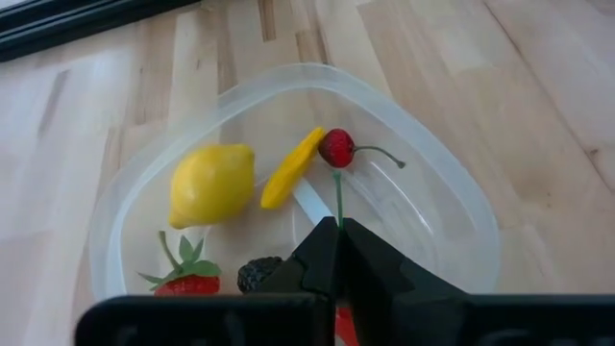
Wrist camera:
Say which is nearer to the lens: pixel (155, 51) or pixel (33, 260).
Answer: pixel (33, 260)
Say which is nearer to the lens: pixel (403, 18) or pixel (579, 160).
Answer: pixel (579, 160)
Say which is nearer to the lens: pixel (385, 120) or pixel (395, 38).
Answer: pixel (385, 120)
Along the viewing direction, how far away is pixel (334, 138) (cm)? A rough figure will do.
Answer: 20 centimetres
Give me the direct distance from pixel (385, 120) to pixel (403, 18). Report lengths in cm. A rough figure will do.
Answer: 10 centimetres
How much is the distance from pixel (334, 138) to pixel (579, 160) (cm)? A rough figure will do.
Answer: 14 centimetres
